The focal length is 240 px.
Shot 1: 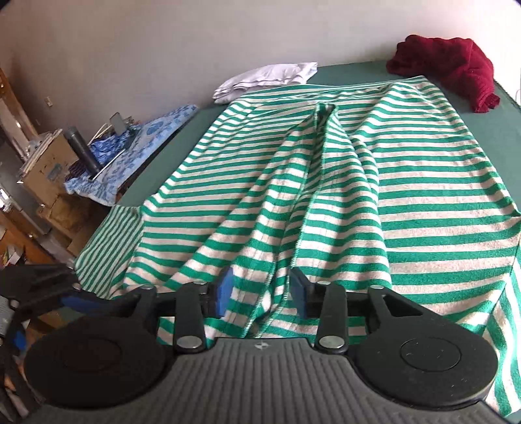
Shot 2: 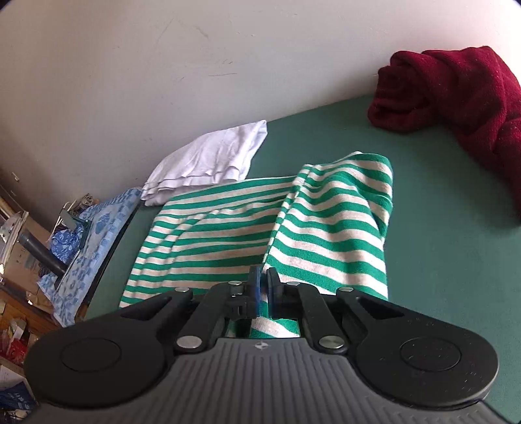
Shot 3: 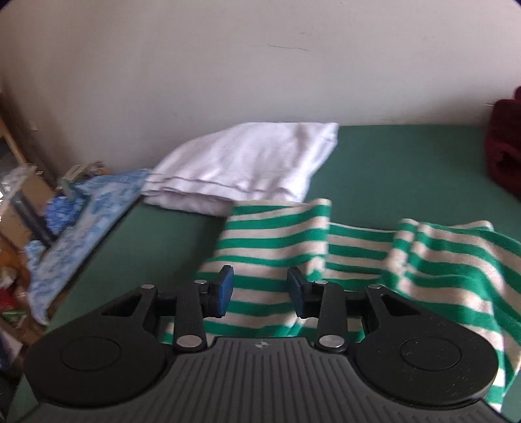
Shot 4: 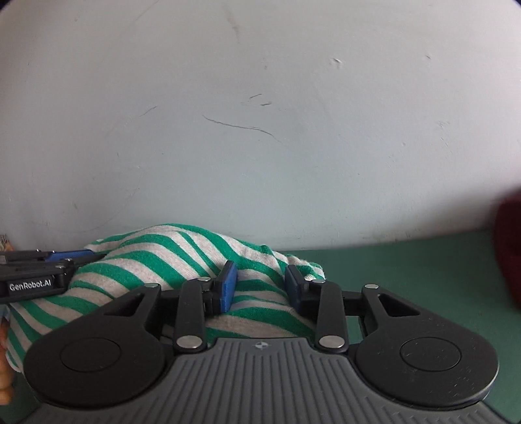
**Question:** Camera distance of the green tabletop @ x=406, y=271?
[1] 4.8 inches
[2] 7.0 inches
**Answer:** 2

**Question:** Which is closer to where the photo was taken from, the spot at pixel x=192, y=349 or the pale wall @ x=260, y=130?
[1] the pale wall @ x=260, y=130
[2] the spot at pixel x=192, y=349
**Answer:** 2

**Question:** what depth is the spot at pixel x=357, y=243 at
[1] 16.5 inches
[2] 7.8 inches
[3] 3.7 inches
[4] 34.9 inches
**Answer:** 2

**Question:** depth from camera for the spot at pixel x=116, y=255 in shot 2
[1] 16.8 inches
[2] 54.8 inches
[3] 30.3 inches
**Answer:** 1

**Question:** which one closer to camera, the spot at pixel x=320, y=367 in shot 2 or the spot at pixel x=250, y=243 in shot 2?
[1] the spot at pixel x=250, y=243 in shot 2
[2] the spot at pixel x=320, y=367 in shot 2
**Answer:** 2

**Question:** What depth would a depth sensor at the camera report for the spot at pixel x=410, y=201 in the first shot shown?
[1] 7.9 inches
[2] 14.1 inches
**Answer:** 1

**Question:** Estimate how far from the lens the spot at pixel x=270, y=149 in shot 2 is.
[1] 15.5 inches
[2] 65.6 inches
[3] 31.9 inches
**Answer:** 1

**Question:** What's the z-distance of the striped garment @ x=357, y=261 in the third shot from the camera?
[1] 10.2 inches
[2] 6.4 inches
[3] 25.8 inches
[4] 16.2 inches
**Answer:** 2

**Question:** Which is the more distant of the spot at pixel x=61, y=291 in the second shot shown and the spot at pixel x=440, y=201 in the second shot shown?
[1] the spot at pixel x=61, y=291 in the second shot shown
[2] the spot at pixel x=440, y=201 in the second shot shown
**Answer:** 1

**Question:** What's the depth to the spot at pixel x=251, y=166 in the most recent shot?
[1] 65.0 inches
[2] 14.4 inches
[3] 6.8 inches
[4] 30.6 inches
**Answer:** 3

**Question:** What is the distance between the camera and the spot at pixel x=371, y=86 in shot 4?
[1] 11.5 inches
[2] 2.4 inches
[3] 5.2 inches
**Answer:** 3

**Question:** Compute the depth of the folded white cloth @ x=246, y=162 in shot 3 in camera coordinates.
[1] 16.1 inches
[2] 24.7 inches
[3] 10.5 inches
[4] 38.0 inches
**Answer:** 3

